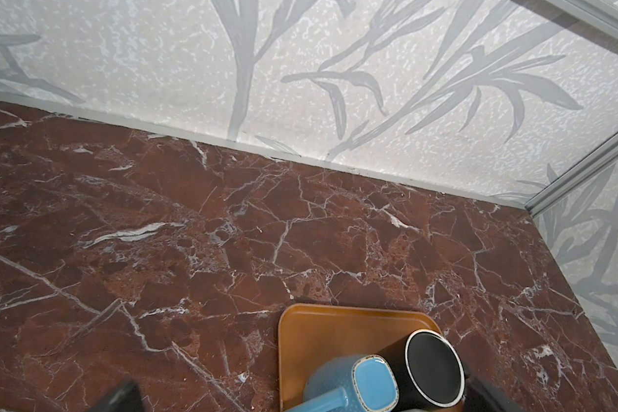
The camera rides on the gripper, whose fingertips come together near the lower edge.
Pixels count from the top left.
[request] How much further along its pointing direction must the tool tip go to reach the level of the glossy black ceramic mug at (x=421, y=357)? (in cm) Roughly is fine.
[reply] 21
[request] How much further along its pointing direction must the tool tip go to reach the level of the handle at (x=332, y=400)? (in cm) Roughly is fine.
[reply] 16
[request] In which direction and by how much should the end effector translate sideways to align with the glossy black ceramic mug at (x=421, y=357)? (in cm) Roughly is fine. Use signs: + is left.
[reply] -14
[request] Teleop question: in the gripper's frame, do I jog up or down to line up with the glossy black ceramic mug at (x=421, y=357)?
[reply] down
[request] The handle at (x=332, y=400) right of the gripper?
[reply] Yes.
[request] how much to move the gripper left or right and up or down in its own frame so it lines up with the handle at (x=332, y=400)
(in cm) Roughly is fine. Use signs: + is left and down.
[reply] (-3, 22)
